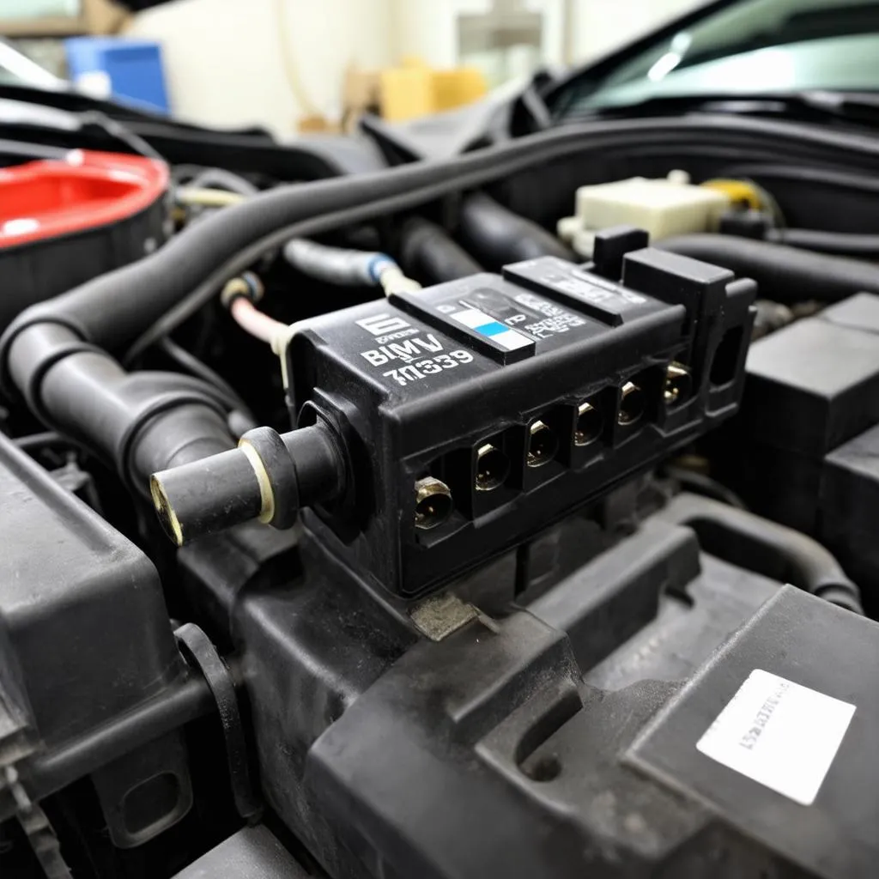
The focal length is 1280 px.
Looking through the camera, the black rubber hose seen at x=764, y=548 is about 57.3 centimetres away.
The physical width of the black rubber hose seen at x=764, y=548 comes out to 2.4 centimetres.
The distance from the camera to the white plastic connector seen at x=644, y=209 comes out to 69.3 centimetres.
